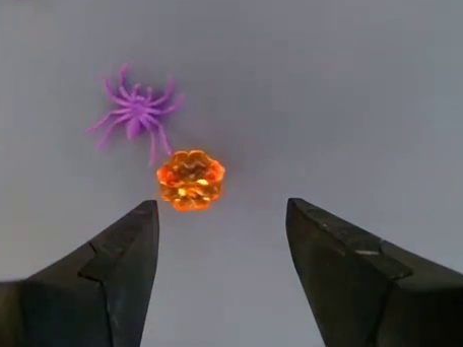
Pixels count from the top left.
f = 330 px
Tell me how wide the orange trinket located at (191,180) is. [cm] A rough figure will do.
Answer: 2
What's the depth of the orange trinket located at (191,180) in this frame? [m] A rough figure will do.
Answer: 0.12
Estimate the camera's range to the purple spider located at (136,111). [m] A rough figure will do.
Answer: 0.11
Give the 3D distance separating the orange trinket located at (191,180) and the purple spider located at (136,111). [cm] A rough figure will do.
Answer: 3
